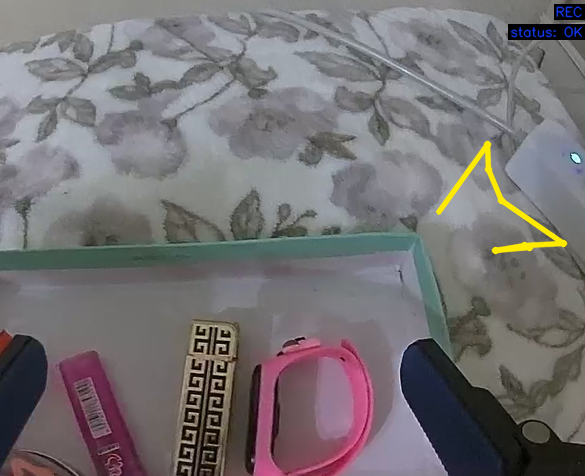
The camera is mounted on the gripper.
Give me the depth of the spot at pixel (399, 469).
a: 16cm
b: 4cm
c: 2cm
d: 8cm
a
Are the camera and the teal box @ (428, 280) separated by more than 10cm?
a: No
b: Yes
b
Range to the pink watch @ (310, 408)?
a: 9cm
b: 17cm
b
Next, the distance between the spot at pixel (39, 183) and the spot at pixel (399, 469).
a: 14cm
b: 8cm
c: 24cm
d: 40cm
c
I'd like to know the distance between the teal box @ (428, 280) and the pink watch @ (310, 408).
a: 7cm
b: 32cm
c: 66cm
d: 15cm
a
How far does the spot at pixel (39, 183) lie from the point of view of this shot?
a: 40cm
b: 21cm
b
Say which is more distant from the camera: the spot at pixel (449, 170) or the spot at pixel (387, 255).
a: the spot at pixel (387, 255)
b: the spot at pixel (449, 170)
b
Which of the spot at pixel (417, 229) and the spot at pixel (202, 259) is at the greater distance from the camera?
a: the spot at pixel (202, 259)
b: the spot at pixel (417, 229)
b
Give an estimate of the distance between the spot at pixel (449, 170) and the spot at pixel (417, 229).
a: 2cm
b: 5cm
b
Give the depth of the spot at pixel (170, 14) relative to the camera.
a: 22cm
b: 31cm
b
